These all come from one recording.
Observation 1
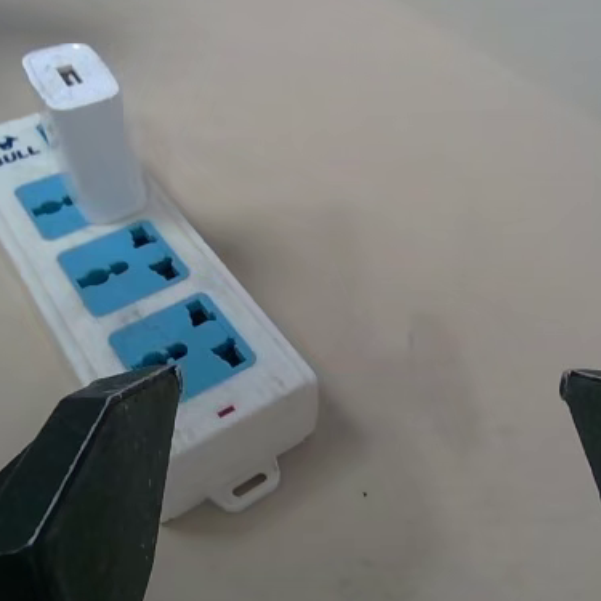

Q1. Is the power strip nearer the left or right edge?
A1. left

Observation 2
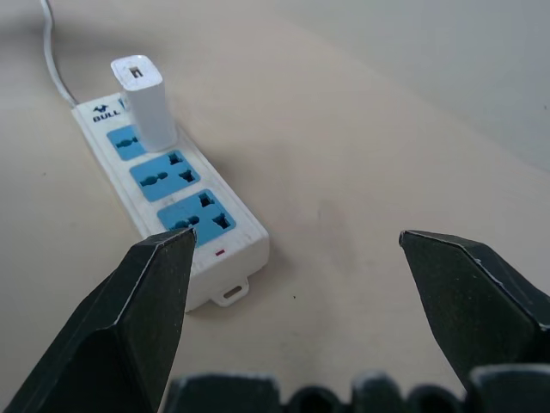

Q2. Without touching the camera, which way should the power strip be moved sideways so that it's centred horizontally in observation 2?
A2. right

